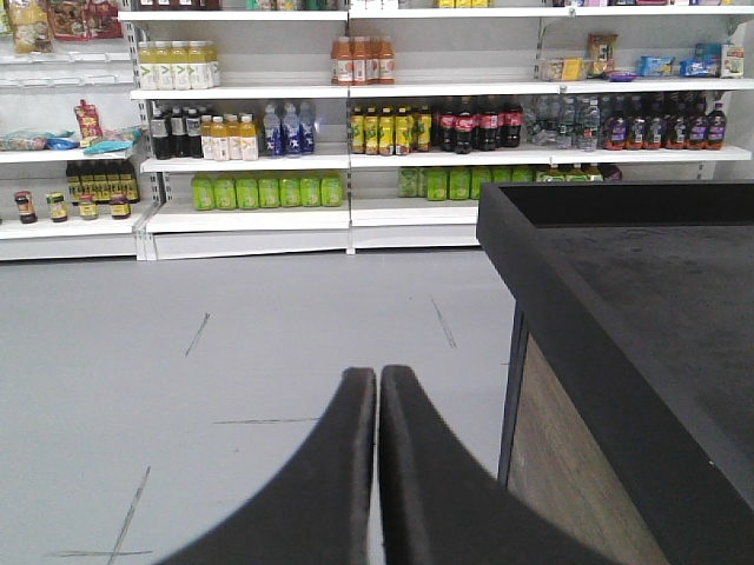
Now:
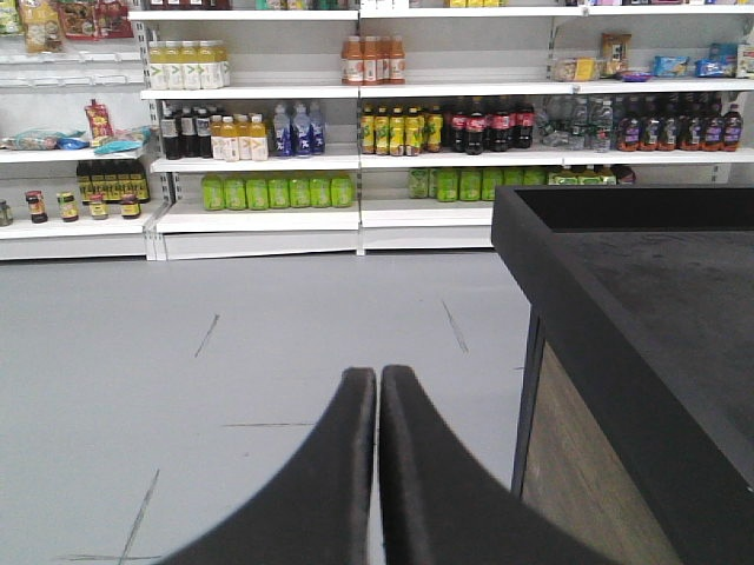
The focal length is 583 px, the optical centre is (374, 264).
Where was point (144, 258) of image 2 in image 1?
[134, 258]
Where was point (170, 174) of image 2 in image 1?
[160, 174]
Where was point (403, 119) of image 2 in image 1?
[392, 119]
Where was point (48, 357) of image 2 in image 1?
[39, 356]
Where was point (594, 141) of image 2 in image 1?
[581, 140]
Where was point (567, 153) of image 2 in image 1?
[554, 152]
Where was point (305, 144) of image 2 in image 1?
[295, 143]
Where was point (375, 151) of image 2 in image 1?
[364, 150]
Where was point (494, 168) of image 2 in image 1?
[482, 167]
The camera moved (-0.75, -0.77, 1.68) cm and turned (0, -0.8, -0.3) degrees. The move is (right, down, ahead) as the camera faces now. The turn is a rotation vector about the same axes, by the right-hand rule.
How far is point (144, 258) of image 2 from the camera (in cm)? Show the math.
Same point in image 1: (134, 258)
Lens distortion: small
Corrected for the turn = (134, 258) rotated by (0, 0.8, 0.3) degrees = (144, 257)
Disparity in y = 257 - 258 = -1 px, too small to triangulate
Depth ≈ 260.4 cm
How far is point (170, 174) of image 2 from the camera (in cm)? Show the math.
Same point in image 1: (160, 174)
Lens distortion: small
Corrected for the turn = (160, 174) rotated by (0, 0.8, 0.3) degrees = (170, 173)
Disparity in y = 173 - 174 = -1 px, too small to triangulate
Depth ≈ 283.5 cm
